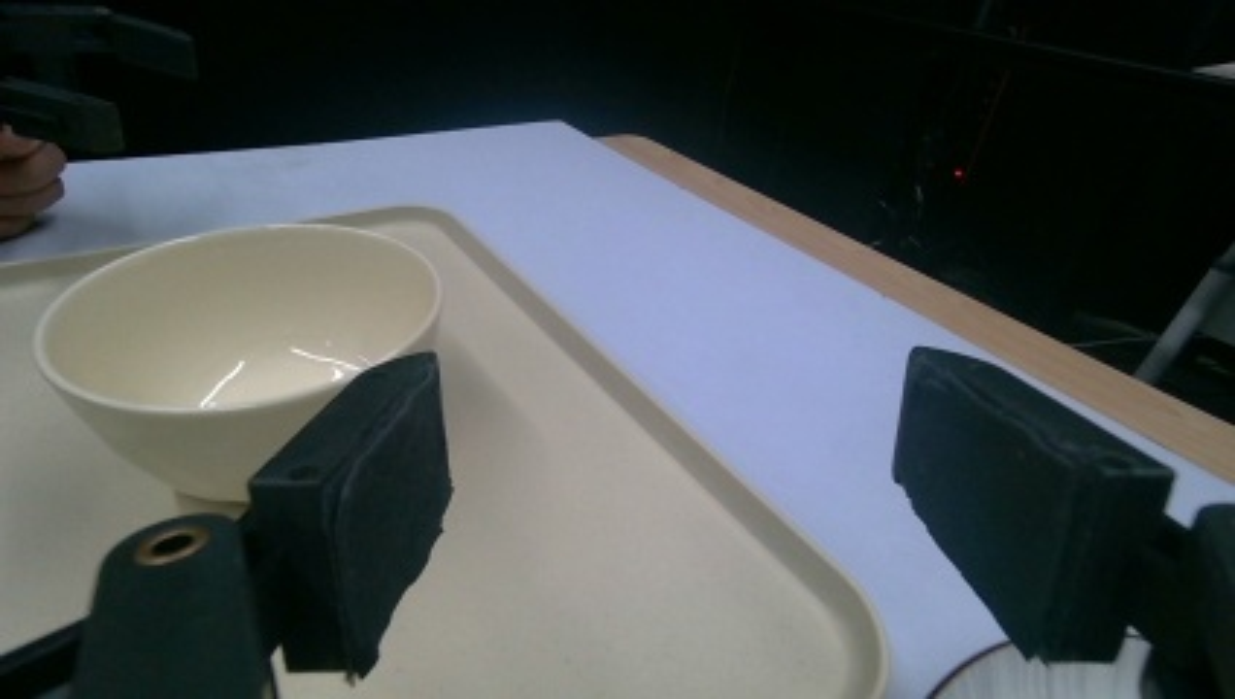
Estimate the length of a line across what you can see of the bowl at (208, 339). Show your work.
Real span ~ 12.0 cm
Edges: (102, 438), (357, 231)
Apparent span = sqrt((357 - 102)**2 + (438 - 231)**2) = 328 px
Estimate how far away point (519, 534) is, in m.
0.225
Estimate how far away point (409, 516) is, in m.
0.078
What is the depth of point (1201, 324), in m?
1.334
